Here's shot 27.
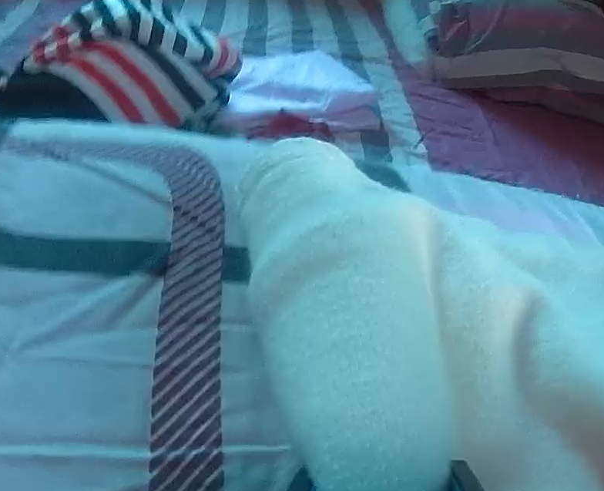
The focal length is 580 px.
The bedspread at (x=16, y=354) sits eight inches from the camera.
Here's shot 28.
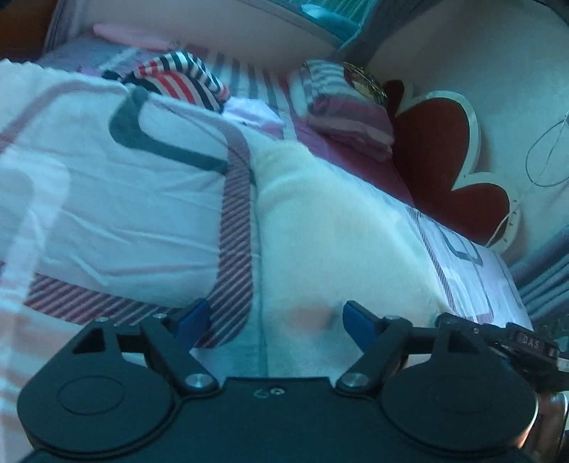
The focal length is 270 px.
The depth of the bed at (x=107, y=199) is six inches.
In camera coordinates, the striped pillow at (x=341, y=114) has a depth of forty-four inches.
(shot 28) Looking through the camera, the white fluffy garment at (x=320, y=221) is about eight inches away.
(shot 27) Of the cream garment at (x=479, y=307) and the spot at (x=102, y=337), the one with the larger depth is the spot at (x=102, y=337).
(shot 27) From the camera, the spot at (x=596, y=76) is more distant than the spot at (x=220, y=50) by thirteen inches.
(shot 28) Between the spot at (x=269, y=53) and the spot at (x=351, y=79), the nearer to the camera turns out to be the spot at (x=351, y=79).
